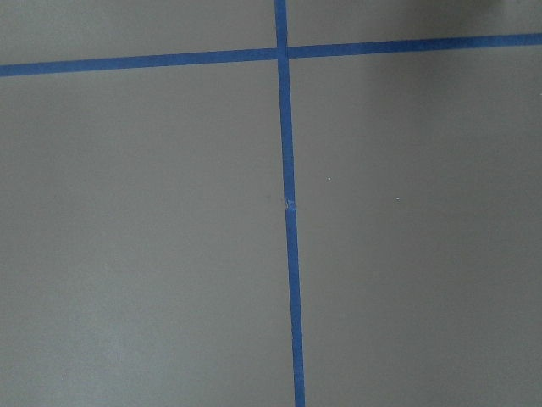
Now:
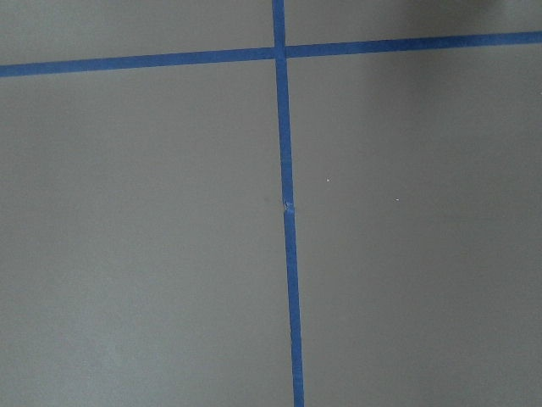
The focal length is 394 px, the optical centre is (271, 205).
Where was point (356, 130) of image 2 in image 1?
[357, 129]
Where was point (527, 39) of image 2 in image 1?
[526, 41]
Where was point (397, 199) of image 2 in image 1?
[397, 198]
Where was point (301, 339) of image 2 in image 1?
[301, 335]
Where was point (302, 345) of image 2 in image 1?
[303, 341]
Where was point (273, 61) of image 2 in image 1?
[275, 61]
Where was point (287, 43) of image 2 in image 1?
[289, 44]
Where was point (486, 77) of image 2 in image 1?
[486, 78]
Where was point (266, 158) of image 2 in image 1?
[268, 156]
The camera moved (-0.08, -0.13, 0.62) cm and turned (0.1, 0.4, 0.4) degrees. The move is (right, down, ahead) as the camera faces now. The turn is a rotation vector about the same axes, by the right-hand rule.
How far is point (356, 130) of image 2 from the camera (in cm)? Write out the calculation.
In image 1: (357, 129)
Lens distortion: small
Without the rotation = (357, 129) rotated by (-0.1, -0.4, -0.4) degrees = (354, 129)
Shift in x = 354 - 356 = -2 px, too small to triangulate
Depth by eye ≈ 35.4 cm
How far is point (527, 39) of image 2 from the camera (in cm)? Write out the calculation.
In image 1: (526, 41)
Lens distortion: small
Without the rotation = (526, 41) rotated by (-0.1, -0.4, -0.4) degrees = (521, 41)
Shift in x = 521 - 527 = -6 px, too small to triangulate
Depth by eye ≈ 34.1 cm
